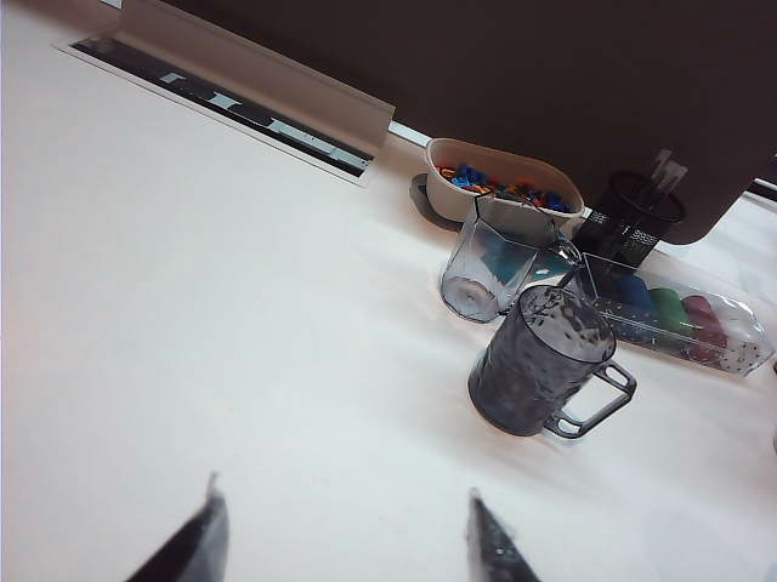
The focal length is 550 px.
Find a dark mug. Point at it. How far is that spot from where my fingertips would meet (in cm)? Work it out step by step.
Where the fingertips would meet: at (343, 504), depth ≈ 9.6 cm
Dark mug: at (562, 327), depth ≈ 44.5 cm
Ahead = object depth - fingertip depth = 44.5 - 9.6 = 34.9 cm
Right of the fingertips ≈ 14.4 cm
Down from the fingertips ≈ -0.6 cm
Total distance = √(ahead² + right² + down²) = √(34.9² + 14.4² + (-0.6)²) = 37.8 cm
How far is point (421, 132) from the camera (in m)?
0.720
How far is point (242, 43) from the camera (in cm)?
68.1
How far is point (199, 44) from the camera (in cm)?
69.4
